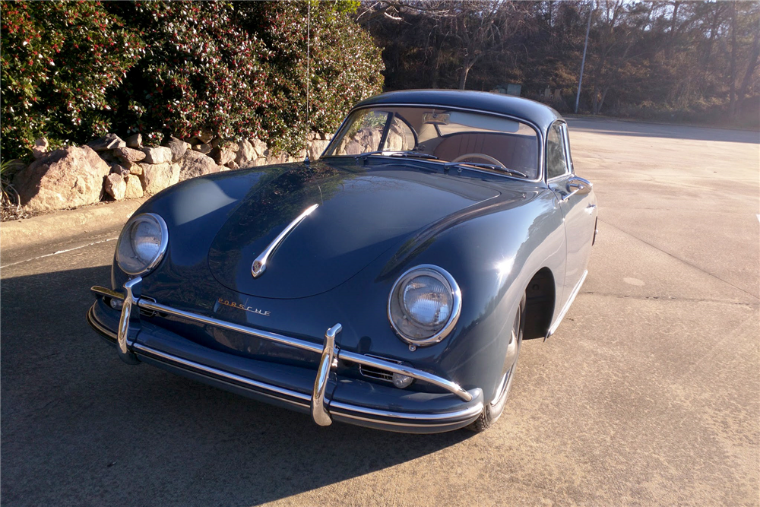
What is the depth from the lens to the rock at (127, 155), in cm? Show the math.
Edge pixels: (112, 149), (145, 157)
True span across the line of sight ≈ 34.2 cm
Span in pixels = sqrt((145 - 112)^2 + (157 - 149)^2) = 34 px
Focal length ≈ 590 px
Distance from the camera = focal length * true span / span in pixels = 590 * 34.2 / 34 = 593.5 cm
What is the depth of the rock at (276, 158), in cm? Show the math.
Edge pixels: (266, 159), (287, 159)
True span across the line of sight ≈ 29.8 cm
Span in pixels = 287 - 266 = 21 px
Distance from the camera = focal length * true span / span in pixels = 590 * 29.8 / 21 = 837.2 cm
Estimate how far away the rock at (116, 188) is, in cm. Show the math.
Edge pixels: (115, 172), (115, 200)
True span across the line of sight ≈ 27.1 cm
Span in pixels = 200 - 172 = 28 px
Distance from the camera = focal length * true span / span in pixels = 590 * 27.1 / 28 = 571.0 cm
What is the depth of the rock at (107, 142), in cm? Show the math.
Edge pixels: (88, 146), (121, 139)
True span across the line of sight ≈ 34.0 cm
Span in pixels = sqrt((121 - 88)^2 + (146 - 139)^2) = 34 px
Distance from the camera = focal length * true span / span in pixels = 590 * 34.0 / 34 = 590.0 cm
